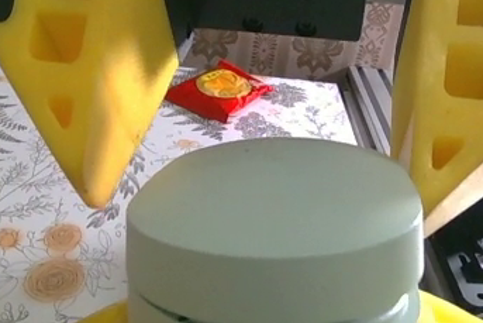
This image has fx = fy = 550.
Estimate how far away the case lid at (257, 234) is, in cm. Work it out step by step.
Real size: about 3.7 cm
Endpoints: (127, 234), (421, 234)
Size in the image = 421 - 127 = 294 px
Distance from the camera = focal length * real size / size in the image = 550 * 3.7 / 294 = 6.9 cm
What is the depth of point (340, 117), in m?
0.624
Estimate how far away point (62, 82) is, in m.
0.101
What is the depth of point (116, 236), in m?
0.416
